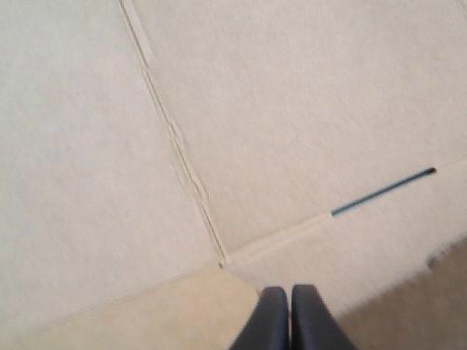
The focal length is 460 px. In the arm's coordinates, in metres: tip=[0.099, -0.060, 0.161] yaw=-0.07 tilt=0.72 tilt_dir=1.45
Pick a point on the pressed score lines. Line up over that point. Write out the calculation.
Pressed score lines: at (174, 139)
Going straight down, the gripper lands at: (282, 341)
Gap right in the image ≈ -0.056 m
Gap up in the image ≈ 0.105 m
Image right, in the arm's axes = (cos(yaw), sin(yaw)) = (cos(-0.07), sin(-0.07)) = (0.998, -0.070)
Image up, in the arm's axes = (-sin(yaw), cos(yaw)) = (0.070, 0.998)
Move = gap right × image right + gap up × image up = -0.056 × (0.998, -0.070) + 0.105 × (0.070, 0.998) = (-0.049, 0.109) m
Target = tip + move = (0.099, -0.060) + (-0.049, 0.109) = (0.050, 0.049) m
Length of the move = √((-0.049)² + 0.109²) = 0.120 m
Lined up to begin with (within 0.02 m)? 0.120 ≥ 0.02, so no
